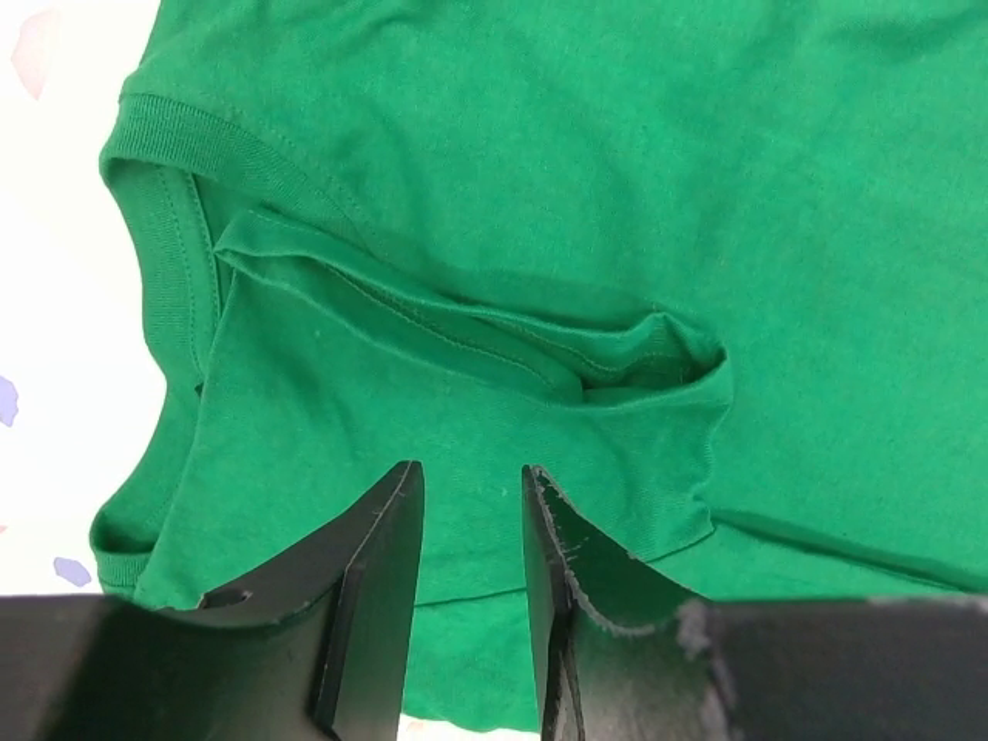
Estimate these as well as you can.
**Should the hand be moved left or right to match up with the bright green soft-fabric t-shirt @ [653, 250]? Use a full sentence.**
To reach the bright green soft-fabric t-shirt @ [653, 250], the hand has to go right.

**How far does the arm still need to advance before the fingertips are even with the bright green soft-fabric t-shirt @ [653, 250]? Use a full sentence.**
Measured along the approach axis, the fingertips are short of the bright green soft-fabric t-shirt @ [653, 250] by 0.077 m.

